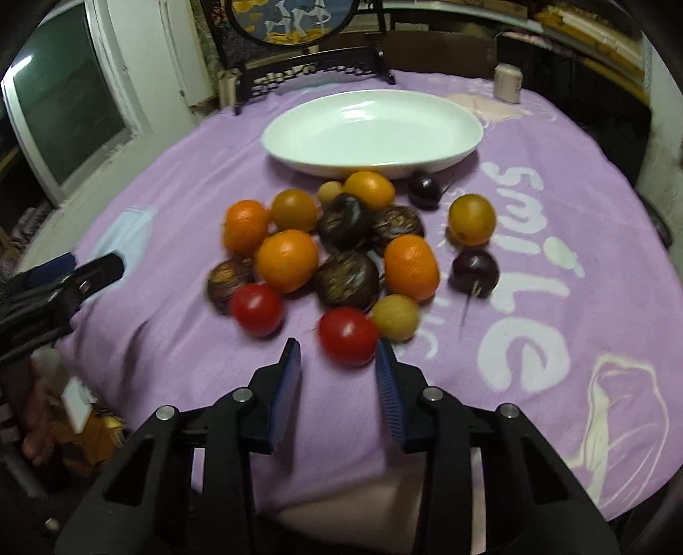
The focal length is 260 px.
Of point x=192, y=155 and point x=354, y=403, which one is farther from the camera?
point x=192, y=155
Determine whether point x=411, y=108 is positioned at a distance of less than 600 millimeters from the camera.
yep
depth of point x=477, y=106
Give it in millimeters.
approx. 347 millimeters
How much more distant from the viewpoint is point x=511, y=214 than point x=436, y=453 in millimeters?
approx. 133 millimeters
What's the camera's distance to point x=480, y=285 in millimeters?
approx. 138 millimeters
